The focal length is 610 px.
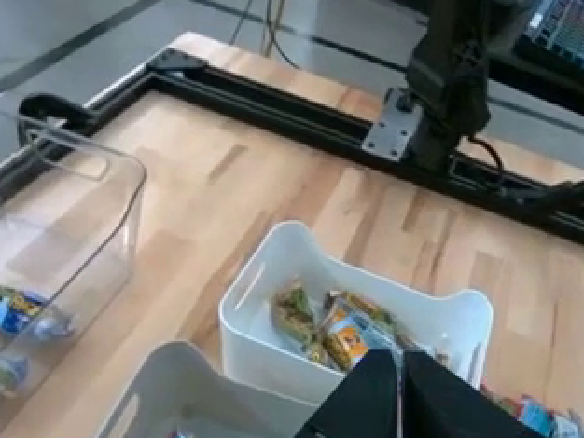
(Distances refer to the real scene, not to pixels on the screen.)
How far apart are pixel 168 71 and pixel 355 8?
2.829 meters

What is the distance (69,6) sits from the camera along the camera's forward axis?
9.468 feet

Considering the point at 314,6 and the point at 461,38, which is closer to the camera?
the point at 461,38

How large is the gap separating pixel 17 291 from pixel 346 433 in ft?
1.521

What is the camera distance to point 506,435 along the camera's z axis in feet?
0.224

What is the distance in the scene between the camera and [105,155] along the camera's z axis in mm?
604

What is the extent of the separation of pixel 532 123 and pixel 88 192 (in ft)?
7.700

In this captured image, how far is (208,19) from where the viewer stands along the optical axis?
301.0cm

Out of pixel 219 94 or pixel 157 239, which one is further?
pixel 219 94

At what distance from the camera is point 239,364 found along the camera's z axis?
0.436m

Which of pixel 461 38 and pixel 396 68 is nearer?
pixel 461 38

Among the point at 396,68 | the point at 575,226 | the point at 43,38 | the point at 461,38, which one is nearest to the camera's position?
the point at 461,38

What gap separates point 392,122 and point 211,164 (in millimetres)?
248

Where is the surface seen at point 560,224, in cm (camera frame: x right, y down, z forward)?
(32.0, 0.6, 69.7)

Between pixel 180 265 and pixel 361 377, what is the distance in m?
0.496

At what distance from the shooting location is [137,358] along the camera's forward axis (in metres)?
0.486

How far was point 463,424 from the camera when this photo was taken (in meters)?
0.072

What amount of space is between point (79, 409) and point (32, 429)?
0.033 meters

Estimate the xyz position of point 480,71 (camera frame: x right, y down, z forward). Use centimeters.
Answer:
(20.9, -16.2, 66.8)

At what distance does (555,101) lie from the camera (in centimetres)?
92.6

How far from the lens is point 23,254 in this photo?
1.814 feet

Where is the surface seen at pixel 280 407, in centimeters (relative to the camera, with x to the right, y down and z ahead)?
(-0.7, 13.0, 40.9)

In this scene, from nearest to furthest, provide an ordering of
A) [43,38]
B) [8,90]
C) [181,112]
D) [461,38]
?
[461,38], [181,112], [8,90], [43,38]
